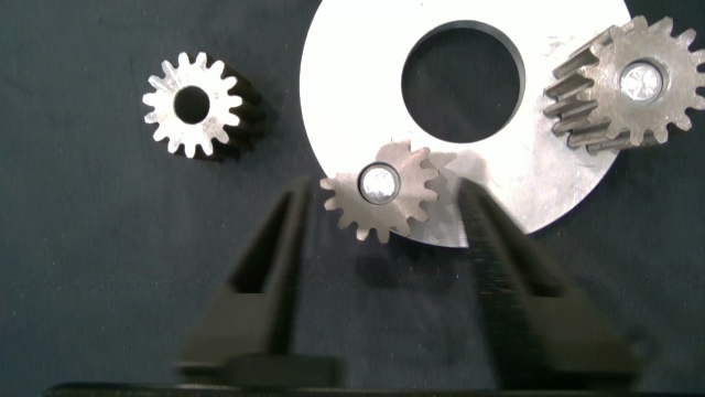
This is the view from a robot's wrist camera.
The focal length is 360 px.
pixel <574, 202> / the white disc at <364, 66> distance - 0.105m
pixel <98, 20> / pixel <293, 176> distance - 0.120m
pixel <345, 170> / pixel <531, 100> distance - 0.086m
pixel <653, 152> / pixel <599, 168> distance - 0.028m
